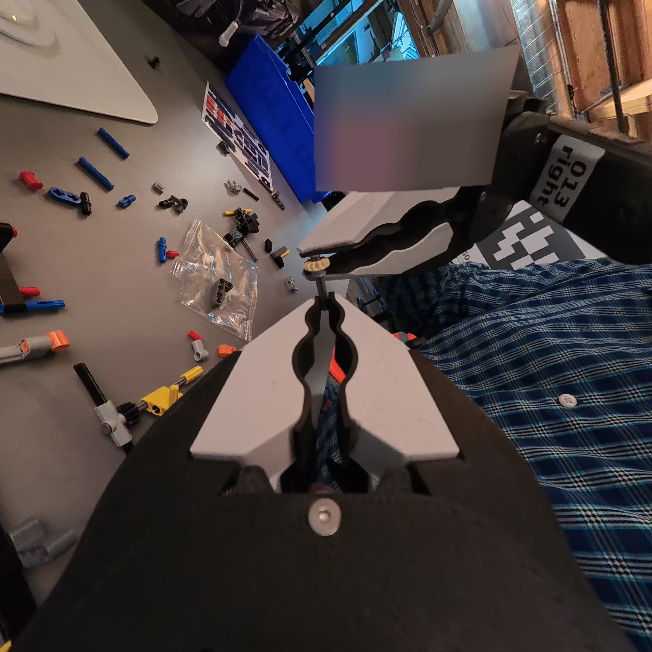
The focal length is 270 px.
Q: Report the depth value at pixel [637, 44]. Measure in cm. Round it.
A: 266 cm
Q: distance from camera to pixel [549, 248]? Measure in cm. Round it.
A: 59 cm
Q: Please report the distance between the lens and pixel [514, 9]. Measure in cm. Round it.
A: 269 cm
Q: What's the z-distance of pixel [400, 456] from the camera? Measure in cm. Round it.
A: 6 cm
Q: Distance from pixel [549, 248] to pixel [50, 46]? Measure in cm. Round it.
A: 79 cm
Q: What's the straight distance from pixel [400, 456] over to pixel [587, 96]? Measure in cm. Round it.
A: 502 cm
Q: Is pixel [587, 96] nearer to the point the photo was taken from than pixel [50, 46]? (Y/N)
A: N
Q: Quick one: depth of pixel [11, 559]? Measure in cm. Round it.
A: 10 cm
